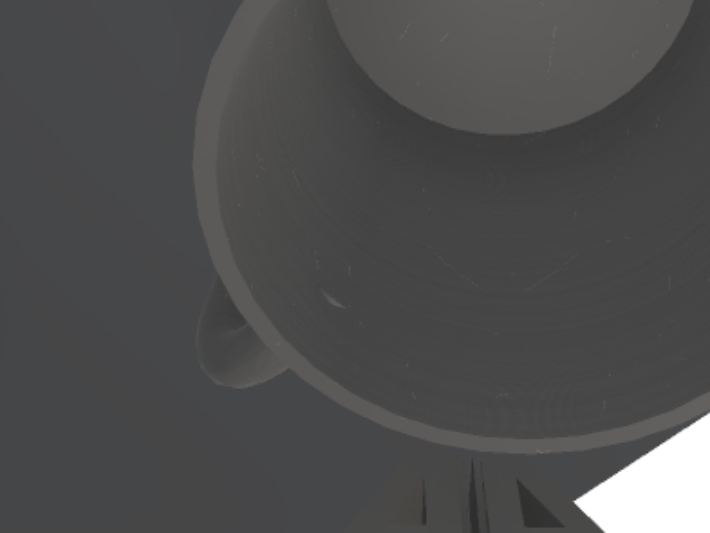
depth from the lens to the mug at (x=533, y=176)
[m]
0.217
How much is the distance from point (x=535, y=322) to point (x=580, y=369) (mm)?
15
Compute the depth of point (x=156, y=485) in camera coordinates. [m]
0.318
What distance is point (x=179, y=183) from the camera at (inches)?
10.1
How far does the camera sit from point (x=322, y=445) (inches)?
11.9
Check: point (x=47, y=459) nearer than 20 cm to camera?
no
